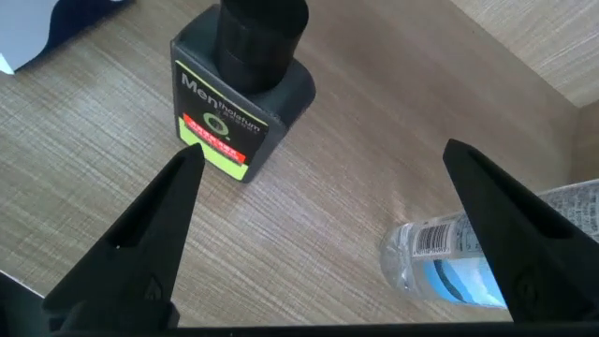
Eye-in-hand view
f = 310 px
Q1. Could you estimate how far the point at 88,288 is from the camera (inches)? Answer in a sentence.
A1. The range from the camera to the point at 88,288 is 2.5 inches.

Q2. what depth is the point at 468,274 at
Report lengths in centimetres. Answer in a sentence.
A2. The z-distance from the camera to the point at 468,274 is 16.9 centimetres.

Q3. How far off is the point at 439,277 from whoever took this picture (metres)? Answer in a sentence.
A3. The depth of the point at 439,277 is 0.189 metres.

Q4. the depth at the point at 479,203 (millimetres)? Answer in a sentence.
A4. The camera sees the point at 479,203 at a depth of 99 millimetres.

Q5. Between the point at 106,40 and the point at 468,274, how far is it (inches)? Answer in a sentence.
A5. Measured in 3D, the distance from the point at 468,274 to the point at 106,40 is 11.4 inches.

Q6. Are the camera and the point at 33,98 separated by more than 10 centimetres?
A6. Yes.

